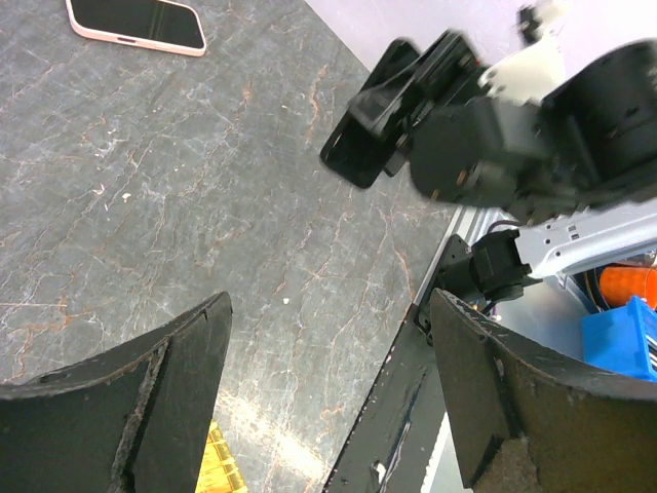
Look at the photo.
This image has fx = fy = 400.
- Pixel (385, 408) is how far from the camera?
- 19.2in
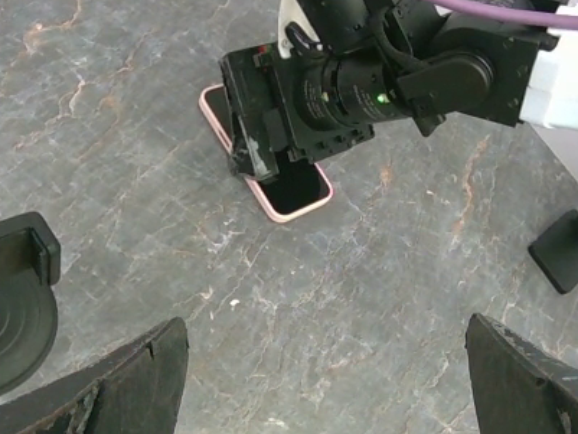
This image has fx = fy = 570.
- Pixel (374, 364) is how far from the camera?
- 20.0in
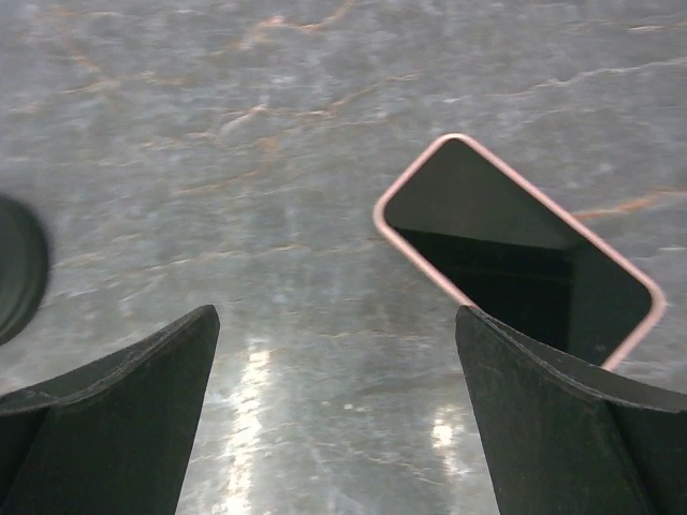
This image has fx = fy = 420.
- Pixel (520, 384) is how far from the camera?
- 3.8in
